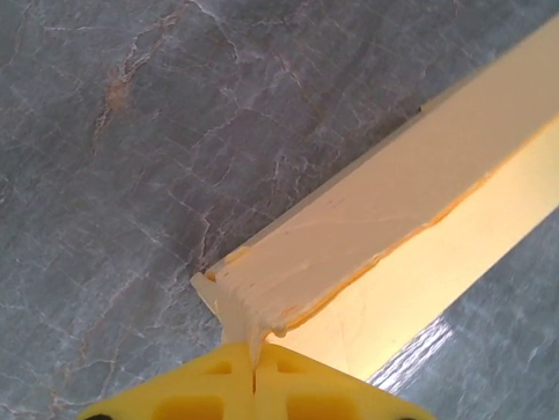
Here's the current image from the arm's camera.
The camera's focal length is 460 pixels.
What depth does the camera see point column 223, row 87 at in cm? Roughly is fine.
Around 22 centimetres.
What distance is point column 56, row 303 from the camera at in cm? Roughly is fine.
Estimated at 20 centimetres.
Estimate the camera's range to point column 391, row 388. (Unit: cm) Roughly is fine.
Point column 391, row 388 sits about 23 centimetres away.
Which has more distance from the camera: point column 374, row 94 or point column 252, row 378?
Point column 374, row 94 sits farther back.
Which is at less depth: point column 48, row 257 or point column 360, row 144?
The closer one is point column 48, row 257.
